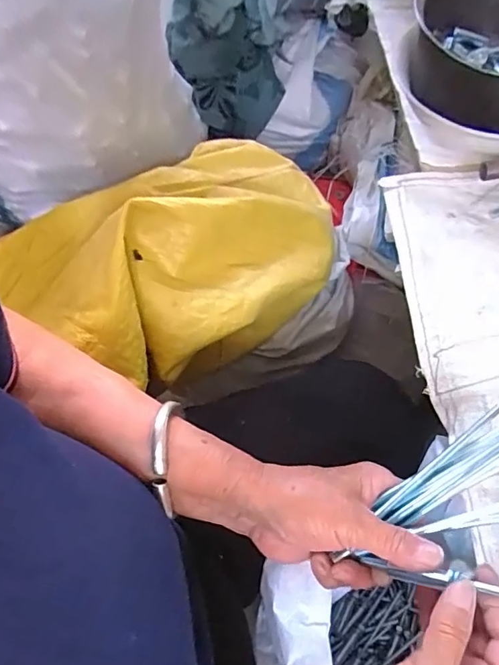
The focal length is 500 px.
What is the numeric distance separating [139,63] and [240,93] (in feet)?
0.934

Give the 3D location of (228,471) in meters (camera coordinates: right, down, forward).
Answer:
(-0.012, 0.091, 0.318)

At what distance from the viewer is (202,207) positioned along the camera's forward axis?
1.632 feet

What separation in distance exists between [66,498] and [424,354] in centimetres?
29.5

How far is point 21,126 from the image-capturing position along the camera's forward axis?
0.554m

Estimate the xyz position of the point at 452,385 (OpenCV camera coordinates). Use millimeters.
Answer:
(168, 44, 389)

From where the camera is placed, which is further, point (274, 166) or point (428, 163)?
point (274, 166)

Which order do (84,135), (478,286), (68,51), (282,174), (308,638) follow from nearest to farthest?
(308,638) → (478,286) → (68,51) → (84,135) → (282,174)

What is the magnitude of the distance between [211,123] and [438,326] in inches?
21.30

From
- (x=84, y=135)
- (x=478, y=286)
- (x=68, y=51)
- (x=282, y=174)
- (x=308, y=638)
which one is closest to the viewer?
(x=308, y=638)

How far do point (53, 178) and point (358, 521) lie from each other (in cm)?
50.5

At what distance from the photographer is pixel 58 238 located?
0.583 meters

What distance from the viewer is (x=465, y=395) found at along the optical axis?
38.1cm

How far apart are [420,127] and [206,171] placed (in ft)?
0.793

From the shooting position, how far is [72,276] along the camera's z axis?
489mm

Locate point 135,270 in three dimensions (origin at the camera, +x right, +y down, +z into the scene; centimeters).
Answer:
(-9.8, -5.2, 48.6)

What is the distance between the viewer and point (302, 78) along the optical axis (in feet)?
2.630

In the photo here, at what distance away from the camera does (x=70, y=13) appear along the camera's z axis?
0.499 m

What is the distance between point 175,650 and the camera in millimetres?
254

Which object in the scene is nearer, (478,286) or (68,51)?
(478,286)

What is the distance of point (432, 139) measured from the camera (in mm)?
531

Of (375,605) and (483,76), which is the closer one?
(483,76)

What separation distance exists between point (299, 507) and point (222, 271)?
0.964 ft
